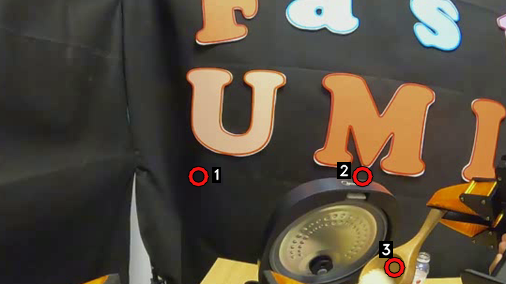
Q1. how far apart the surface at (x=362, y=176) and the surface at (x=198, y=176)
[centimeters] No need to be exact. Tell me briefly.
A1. About 55 cm.

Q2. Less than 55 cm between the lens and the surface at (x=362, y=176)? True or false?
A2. False

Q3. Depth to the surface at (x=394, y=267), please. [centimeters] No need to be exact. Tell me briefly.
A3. 35 cm.

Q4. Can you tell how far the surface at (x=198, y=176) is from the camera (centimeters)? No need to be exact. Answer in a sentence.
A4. Its depth is about 102 cm.

